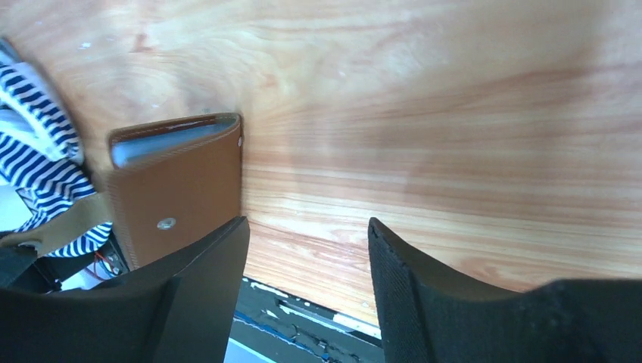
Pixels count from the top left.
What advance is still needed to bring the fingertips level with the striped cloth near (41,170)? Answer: around 143mm
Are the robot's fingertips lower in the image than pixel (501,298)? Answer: no
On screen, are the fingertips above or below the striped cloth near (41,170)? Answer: below
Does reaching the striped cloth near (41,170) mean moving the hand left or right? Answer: left
